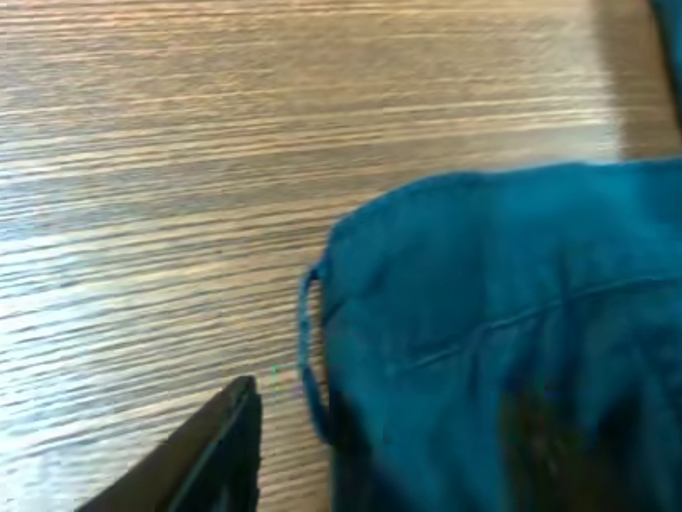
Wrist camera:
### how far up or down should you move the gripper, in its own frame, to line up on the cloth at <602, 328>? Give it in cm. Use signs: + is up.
-2.5

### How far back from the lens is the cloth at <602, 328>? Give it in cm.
15.4

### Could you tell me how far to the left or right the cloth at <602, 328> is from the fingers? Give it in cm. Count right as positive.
6.3

